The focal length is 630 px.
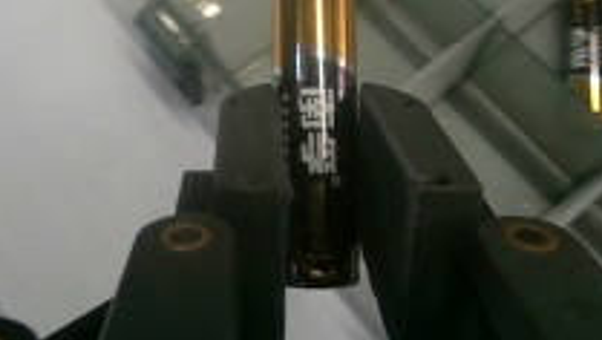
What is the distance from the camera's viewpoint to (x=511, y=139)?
0.198m

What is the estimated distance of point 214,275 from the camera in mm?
65

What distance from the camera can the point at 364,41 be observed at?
20.8 centimetres

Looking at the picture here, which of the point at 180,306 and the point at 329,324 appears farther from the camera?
the point at 329,324

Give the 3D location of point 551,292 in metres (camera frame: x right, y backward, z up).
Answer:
(0.024, -0.064, -0.012)

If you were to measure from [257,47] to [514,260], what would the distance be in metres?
0.143

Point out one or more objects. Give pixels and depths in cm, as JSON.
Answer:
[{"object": "upright battery", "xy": [318, 128], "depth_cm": 9.6}]

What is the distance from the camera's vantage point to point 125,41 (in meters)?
0.212

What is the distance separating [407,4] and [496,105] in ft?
0.141

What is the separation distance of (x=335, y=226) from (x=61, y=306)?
12.7 centimetres

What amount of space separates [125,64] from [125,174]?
0.039 m

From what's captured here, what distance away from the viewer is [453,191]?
74 millimetres

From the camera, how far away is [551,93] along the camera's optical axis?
167 mm

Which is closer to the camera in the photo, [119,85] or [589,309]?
[589,309]

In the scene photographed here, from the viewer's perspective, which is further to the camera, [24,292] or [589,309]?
[24,292]

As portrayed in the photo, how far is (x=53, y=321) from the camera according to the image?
0.190 meters

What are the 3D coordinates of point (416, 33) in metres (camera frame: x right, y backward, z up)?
(0.038, -0.207, 0.046)

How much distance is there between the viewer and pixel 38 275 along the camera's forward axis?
19.3 cm
